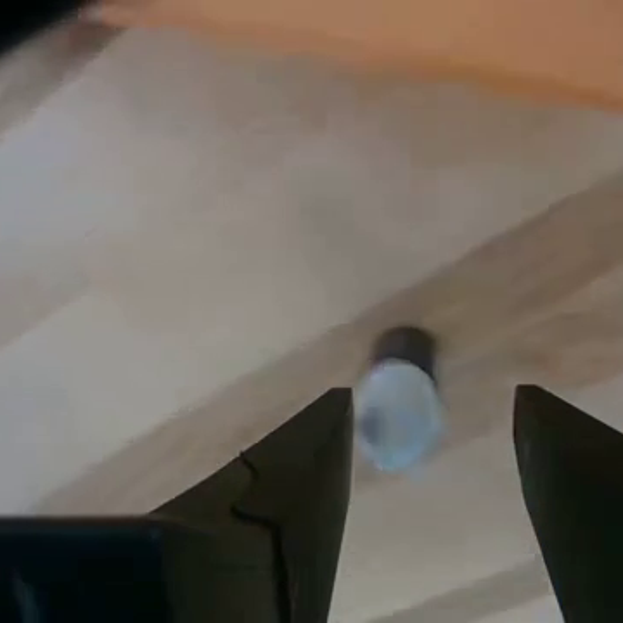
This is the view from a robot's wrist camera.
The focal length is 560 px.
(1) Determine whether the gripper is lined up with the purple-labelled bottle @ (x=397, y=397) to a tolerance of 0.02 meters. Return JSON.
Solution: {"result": true}
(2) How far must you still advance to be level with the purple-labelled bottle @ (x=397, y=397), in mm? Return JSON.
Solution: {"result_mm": 18}
